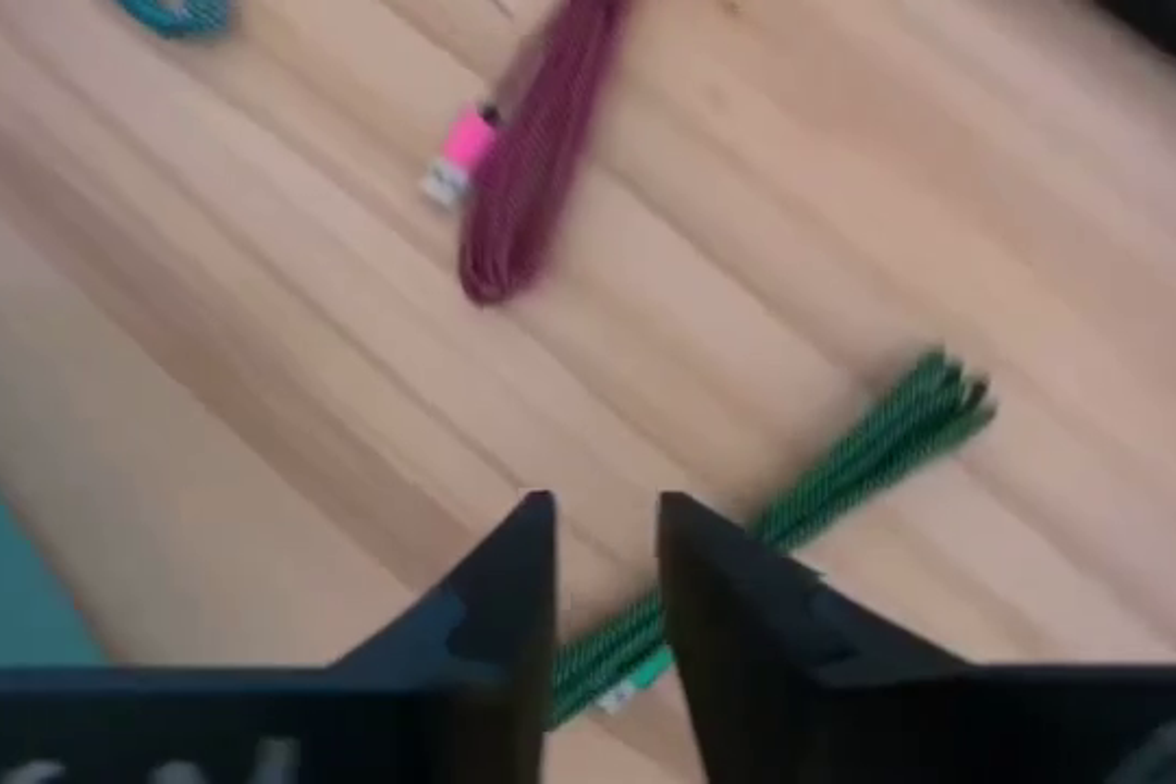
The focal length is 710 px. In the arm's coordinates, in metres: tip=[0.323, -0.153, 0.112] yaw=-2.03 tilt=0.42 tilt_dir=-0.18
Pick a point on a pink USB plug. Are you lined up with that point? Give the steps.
Pink USB plug: pixel (473, 131)
Spot straight below the gripper: (626, 469)
Gap right in the image ≈ -0.048 m
Gap up in the image ≈ 0.108 m
Image right, in the arm's axes = (cos(yaw), sin(yaw)) = (cos(-2.03), sin(-2.03)) = (-0.443, -0.896)
Image up, in the arm's axes = (-sin(yaw), cos(yaw)) = (0.896, -0.443)
Move = gap right * image right + gap up * image up = -0.048 * (-0.443, -0.896) + 0.108 * (0.896, -0.443) = (0.118, -0.005) m
Goal = tip + move = (0.323, -0.153) + (0.118, -0.005) = (0.441, -0.158) m
Length of the move = sqrt(0.118^2 + (-0.005)^2) = 0.118 m
Lined up (within 0.02 m)? 0.118 >= 0.02, so no
